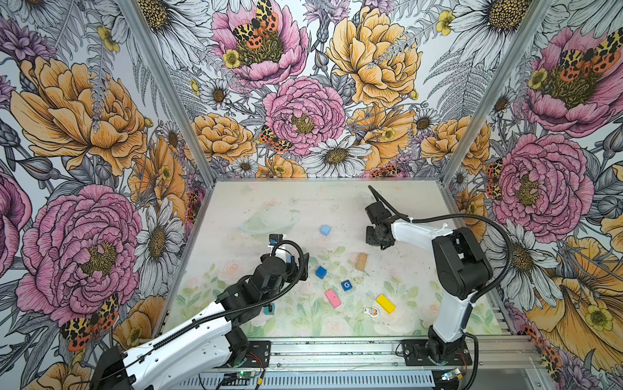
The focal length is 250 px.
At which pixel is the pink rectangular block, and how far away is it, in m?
(331, 295), 0.864 m
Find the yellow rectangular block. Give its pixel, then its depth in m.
(382, 298), 0.859 m
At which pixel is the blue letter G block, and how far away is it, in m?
(346, 285), 0.882 m
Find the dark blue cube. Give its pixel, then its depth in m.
(320, 272), 0.913 m
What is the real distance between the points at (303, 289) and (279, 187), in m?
0.526
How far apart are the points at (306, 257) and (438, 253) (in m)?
0.360
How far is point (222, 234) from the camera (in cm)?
103.8
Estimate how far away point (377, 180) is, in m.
1.266
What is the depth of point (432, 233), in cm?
58.4
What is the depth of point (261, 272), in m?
0.557
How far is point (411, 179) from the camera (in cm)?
127.4
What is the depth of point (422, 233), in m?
0.604
